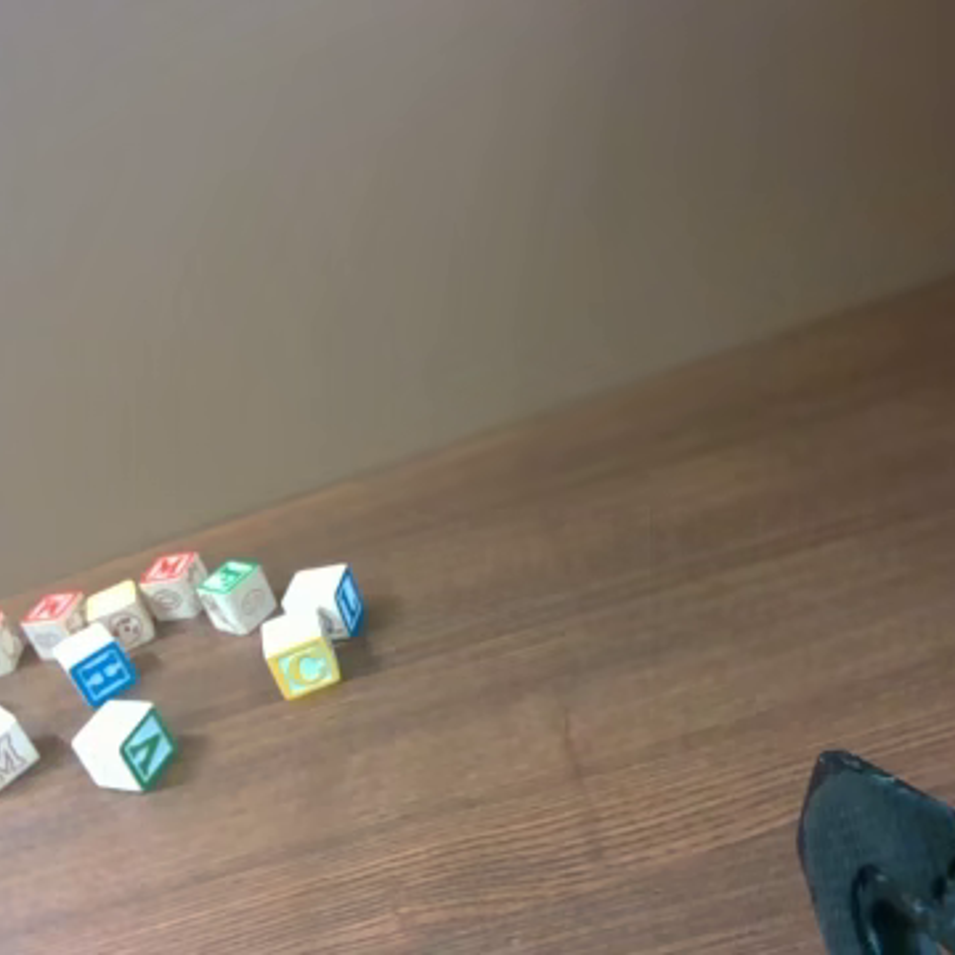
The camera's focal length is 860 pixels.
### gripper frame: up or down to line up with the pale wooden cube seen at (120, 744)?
down

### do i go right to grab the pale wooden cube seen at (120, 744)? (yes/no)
No.

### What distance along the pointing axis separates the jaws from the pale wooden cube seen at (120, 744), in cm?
23.4

